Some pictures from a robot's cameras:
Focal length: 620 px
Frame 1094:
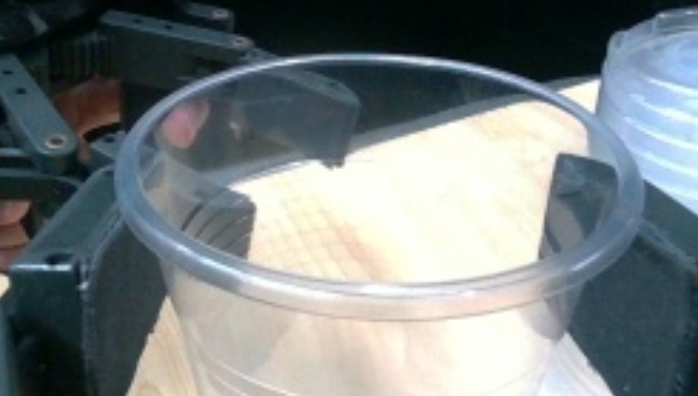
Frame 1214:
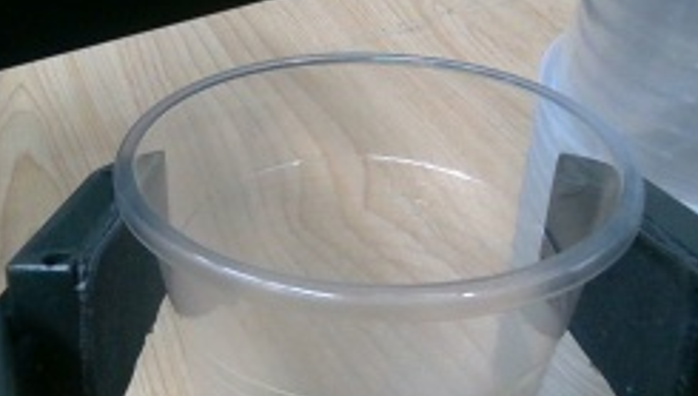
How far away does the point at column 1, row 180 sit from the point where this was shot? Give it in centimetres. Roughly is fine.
25cm

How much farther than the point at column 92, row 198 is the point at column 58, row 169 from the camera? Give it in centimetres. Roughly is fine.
18cm

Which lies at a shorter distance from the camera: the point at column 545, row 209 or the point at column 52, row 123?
The point at column 545, row 209

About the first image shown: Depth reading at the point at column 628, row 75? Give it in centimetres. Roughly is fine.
13cm

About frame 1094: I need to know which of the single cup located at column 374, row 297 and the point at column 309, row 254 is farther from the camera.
The point at column 309, row 254

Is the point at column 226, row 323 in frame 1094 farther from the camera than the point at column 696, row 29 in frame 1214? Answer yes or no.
No

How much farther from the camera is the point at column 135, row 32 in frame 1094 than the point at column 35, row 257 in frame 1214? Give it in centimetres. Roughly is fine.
12cm

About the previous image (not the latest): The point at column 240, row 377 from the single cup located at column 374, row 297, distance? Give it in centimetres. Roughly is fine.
2cm

